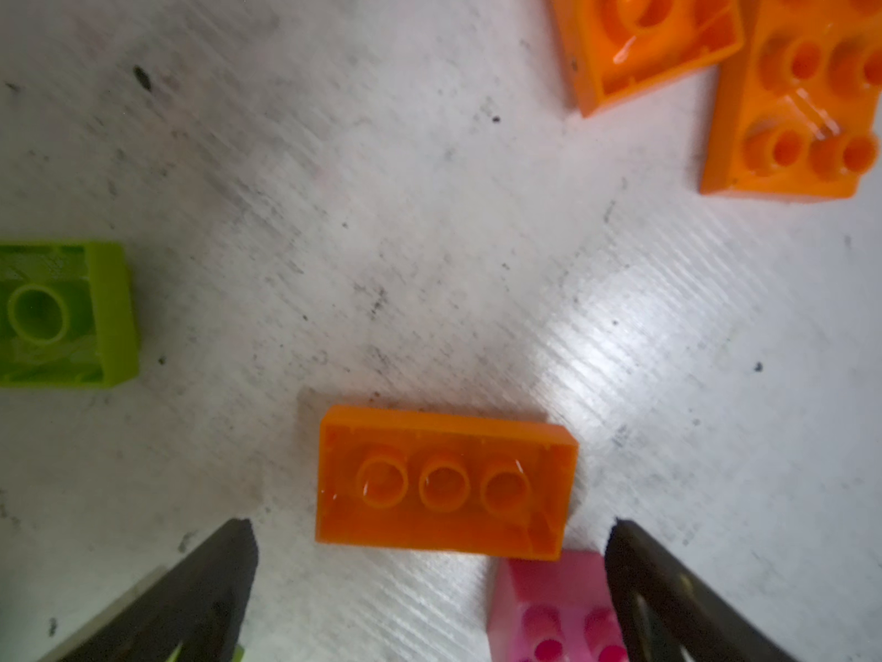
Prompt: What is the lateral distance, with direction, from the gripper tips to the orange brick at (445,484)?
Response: Right by 0.4 centimetres.

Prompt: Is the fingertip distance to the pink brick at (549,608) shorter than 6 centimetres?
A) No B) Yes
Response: B

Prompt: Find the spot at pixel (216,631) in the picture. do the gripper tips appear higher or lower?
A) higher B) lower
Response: A

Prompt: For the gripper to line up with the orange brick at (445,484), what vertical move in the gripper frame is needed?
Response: Up by 1.2 centimetres.

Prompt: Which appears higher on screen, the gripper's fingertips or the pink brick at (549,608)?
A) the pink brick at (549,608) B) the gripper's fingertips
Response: B

